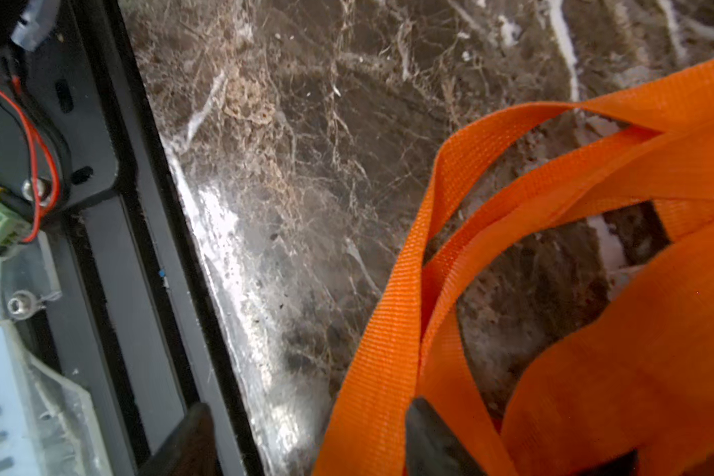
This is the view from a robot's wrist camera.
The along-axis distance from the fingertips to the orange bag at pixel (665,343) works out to 1 in.
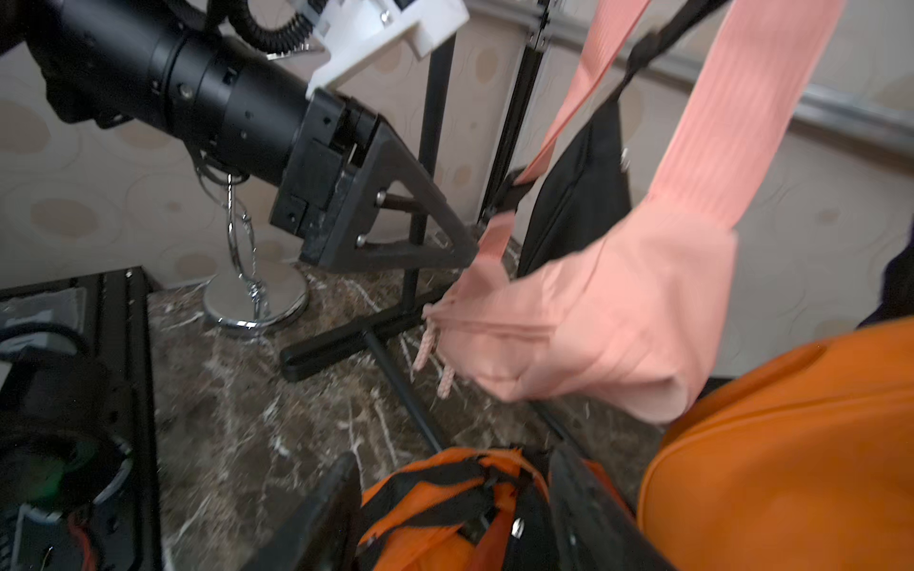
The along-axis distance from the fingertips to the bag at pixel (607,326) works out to 3 in.
